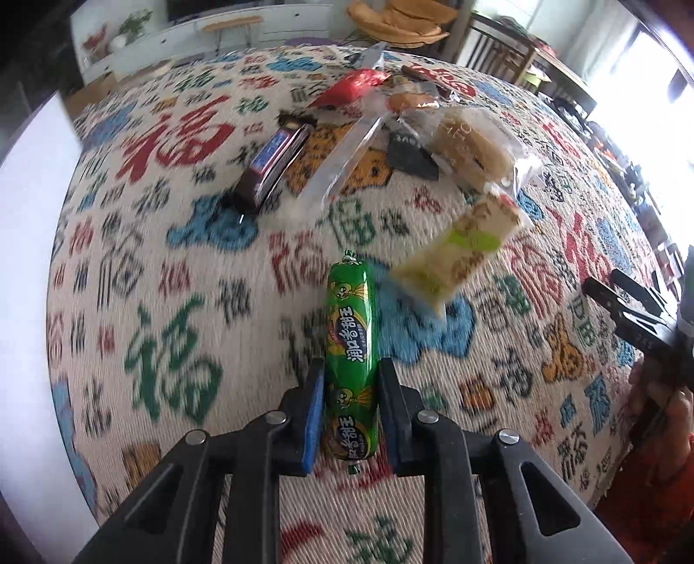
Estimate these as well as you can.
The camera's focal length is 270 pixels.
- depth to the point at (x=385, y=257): 6 inches
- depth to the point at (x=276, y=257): 6 inches
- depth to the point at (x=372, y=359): 4 inches
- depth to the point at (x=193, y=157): 6 inches
